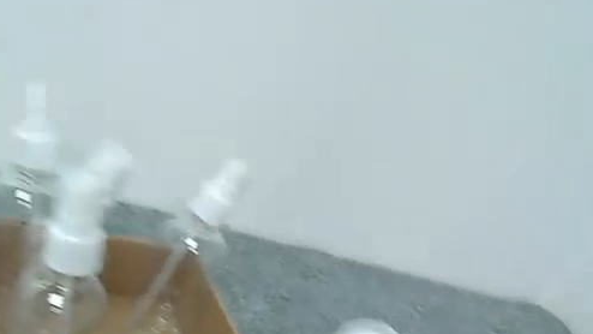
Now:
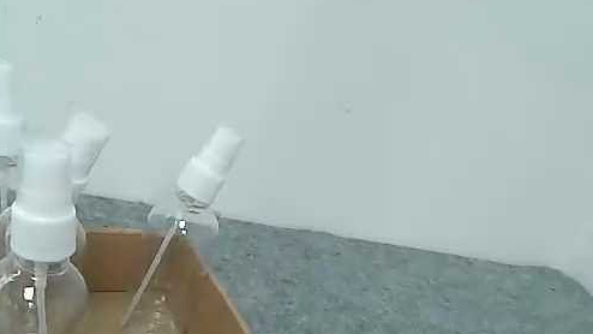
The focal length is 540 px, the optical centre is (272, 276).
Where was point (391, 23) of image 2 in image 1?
[405, 66]
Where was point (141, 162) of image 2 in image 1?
[156, 172]
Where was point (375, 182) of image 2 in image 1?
[375, 209]
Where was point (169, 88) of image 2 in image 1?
[191, 107]
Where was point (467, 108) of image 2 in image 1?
[468, 150]
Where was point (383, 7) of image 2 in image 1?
[398, 51]
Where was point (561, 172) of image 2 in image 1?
[552, 216]
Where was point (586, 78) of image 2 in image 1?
[583, 132]
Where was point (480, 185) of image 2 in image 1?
[475, 221]
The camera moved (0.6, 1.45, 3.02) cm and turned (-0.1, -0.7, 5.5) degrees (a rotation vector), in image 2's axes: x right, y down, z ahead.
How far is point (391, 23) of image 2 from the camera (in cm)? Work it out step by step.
Match in image 1: (405, 66)
Lens distortion: small
Corrected for the turn = (405, 66) rotated by (0.1, 0.7, -5.5) degrees = (391, 52)
Parallax in y = 52 − 23 = 29 px
Pixels from centre = 52 − 276 = -224 px
Depth = (focal length × move down − pixels from centre × move ahead) ÷ parallax = (540 × 1.45 − (-224) × 3.02) ÷ 29 = (783 − (-676.48)) ÷ 29 = 1459.48 ÷ 29 = 50.3 cm
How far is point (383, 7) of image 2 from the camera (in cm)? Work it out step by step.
Match in image 1: (398, 51)
Lens distortion: small
Corrected for the turn = (398, 51) rotated by (0.1, 0.7, -5.5) degrees = (383, 38)
Parallax in y = 38 − 7 = 31 px
Pixels from centre = 38 − 276 = -238 px
Depth = (focal length × move down − pixels from centre × move ahead) ÷ parallax = (540 × 1.45 − (-238) × 3.02) ÷ 31 = (783 − (-718.76)) ÷ 31 = 1501.76 ÷ 31 = 48.4 cm
